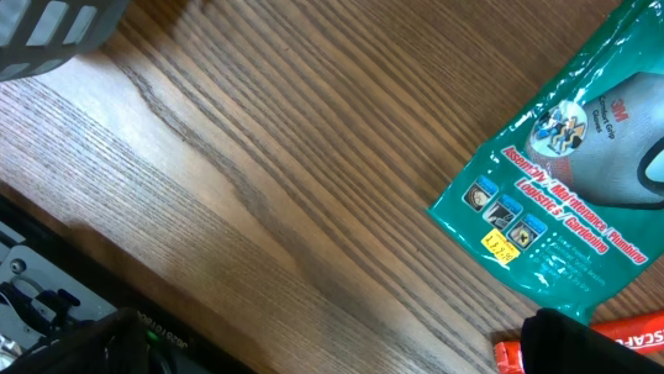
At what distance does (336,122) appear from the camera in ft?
0.793

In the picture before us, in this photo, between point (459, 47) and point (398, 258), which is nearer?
point (459, 47)

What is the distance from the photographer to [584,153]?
8.82 inches

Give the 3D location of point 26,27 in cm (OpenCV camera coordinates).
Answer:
(-12.2, -6.4, 16.1)

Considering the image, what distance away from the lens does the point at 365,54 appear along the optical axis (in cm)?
23.0

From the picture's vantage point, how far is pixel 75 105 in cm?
24.7

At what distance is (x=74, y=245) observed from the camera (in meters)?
0.273

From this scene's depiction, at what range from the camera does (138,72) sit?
240mm

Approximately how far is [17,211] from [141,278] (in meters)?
0.090

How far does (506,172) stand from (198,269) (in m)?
0.207

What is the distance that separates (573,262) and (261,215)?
0.641 ft

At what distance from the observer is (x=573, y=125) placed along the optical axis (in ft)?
0.726

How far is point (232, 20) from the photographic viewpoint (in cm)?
22.9

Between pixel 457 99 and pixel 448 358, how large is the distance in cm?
18.0

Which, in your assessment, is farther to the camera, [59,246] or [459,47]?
[59,246]

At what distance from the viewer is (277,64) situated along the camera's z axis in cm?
23.4

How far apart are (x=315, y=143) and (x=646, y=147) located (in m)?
0.190

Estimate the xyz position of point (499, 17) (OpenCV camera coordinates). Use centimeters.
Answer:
(9.4, -9.4, 22.1)

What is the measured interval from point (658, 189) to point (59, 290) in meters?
0.369

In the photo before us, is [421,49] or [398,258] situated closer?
[421,49]

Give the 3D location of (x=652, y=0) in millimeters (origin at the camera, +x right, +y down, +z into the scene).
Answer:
(168, -98, 205)
